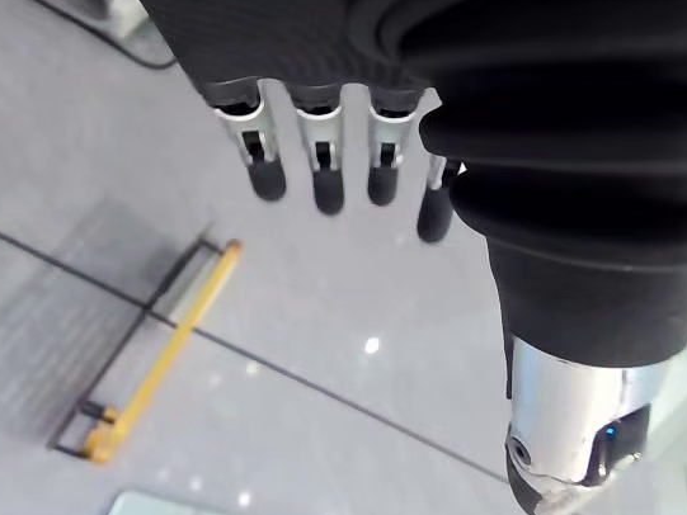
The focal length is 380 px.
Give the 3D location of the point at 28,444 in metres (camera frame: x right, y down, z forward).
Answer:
(-0.316, 0.189, 0.388)

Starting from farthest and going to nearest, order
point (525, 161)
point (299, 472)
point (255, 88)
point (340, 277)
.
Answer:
1. point (340, 277)
2. point (299, 472)
3. point (255, 88)
4. point (525, 161)

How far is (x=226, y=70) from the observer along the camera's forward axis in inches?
4.68

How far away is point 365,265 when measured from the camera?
0.767 metres

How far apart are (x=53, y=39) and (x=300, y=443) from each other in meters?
0.654

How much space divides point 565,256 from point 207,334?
20.78 inches

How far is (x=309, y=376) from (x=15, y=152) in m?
0.476

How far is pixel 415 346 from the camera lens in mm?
784

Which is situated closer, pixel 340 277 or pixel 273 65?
pixel 273 65

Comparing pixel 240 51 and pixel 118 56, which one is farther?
pixel 118 56

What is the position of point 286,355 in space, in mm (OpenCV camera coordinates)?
(-89, 155, 596)

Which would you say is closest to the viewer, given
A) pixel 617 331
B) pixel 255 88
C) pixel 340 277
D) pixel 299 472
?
pixel 617 331

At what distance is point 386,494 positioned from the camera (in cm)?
62.8

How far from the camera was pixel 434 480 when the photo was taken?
2.295 feet

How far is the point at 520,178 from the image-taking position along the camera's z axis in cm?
7.4

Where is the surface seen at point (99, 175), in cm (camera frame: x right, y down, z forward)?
(-31.6, -10.5, 51.4)

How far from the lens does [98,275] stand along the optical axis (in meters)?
0.475

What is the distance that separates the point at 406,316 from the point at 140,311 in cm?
49.9

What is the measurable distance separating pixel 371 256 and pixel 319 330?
0.211 meters

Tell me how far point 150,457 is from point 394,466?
0.399 meters

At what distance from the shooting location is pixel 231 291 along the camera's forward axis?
57.5 cm

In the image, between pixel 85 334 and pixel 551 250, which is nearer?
pixel 551 250

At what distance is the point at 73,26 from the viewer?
0.555m
